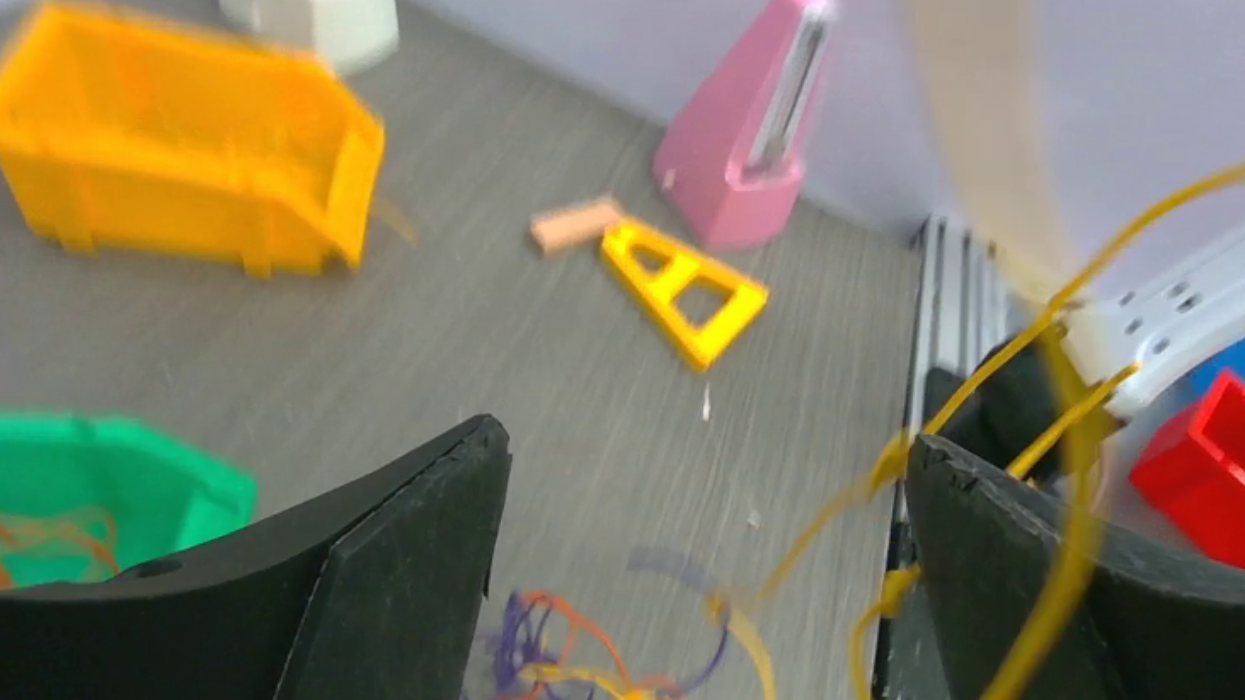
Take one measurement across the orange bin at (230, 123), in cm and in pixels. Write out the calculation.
True span ≈ 13.8 cm
Edges: (162, 251), (207, 31)
Span in the image = √((207 − 162)² + (251 − 31)²) = 225 px
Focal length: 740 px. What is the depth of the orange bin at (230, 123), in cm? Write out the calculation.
Distance = focal length × true span / span in the image = 740 × 13.8 / 225 = 45.4 cm
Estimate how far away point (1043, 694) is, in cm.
8.7
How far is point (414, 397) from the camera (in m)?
0.44
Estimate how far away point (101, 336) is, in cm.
39.3
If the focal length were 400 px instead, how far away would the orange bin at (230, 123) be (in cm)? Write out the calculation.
Distance = focal length × true span / span in the image = 400 × 13.8 / 225 = 24.5 cm
